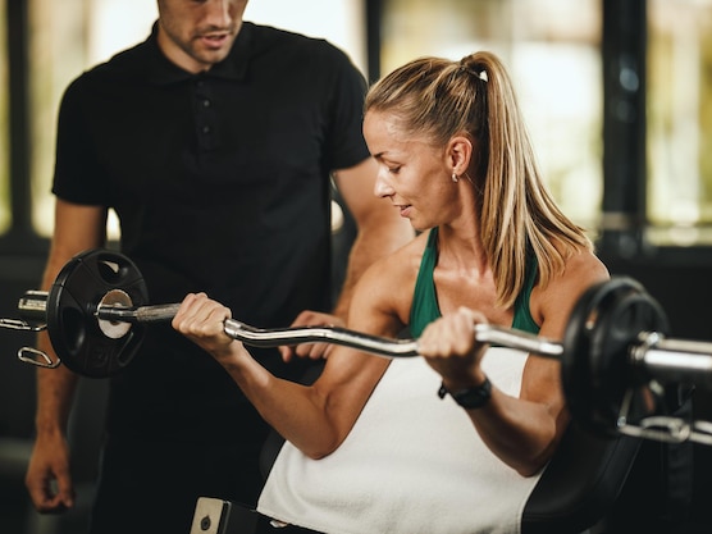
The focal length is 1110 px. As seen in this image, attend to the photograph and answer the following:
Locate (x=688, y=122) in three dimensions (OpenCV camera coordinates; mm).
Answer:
(1173, -511, 3934)

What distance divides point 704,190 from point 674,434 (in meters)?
2.83

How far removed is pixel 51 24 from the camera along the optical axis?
512 cm

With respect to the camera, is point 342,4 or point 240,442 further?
point 342,4

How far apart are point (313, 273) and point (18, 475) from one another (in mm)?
2642

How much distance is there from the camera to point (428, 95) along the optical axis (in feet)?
5.49

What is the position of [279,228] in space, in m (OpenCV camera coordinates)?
(-0.14, -0.07, 2.04)

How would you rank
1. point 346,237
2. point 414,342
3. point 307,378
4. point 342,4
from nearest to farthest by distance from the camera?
point 414,342, point 307,378, point 346,237, point 342,4

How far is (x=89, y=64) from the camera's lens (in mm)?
5010

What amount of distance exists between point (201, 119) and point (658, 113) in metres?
2.38

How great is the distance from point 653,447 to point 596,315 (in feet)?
1.36

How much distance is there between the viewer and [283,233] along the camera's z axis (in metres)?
2.04

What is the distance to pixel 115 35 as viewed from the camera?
491cm

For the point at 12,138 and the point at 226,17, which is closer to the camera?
the point at 226,17

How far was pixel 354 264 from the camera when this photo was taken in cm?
211

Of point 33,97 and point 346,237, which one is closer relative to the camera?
point 346,237

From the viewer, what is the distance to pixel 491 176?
5.52 ft

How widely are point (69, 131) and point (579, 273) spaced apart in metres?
1.01

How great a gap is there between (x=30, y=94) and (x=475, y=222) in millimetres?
3894

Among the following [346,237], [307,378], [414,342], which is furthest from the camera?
[346,237]

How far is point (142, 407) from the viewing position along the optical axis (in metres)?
2.07

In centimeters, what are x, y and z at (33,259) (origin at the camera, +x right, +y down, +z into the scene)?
(-146, -3, 501)

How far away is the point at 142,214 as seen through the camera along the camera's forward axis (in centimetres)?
204
